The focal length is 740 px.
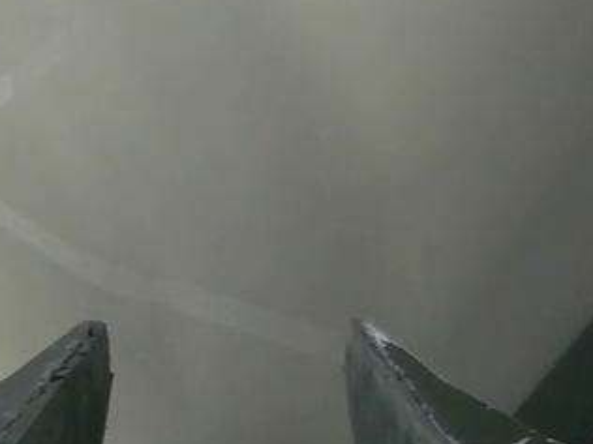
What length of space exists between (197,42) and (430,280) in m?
0.124

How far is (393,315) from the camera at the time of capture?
0.889ft

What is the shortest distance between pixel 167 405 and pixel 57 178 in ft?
0.325

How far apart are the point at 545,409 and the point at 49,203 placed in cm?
20.0

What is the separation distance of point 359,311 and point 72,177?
0.401 ft

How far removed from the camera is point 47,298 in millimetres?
283

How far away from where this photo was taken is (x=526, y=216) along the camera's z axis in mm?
268

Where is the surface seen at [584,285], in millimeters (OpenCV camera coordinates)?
(100, 23, 266)

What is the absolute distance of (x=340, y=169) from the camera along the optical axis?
0.273m

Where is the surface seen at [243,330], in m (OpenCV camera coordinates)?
(-0.021, 0.041, 0.276)

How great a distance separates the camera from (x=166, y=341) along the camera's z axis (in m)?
0.279

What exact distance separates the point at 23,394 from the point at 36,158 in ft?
0.659

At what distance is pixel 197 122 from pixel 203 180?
22 mm

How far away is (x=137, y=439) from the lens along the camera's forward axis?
0.280 m

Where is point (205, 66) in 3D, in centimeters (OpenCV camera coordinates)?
(-3.5, -5.9, 27.7)

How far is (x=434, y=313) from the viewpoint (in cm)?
27.0

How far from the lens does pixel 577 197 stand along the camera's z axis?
266mm

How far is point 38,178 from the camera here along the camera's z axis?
0.929 ft
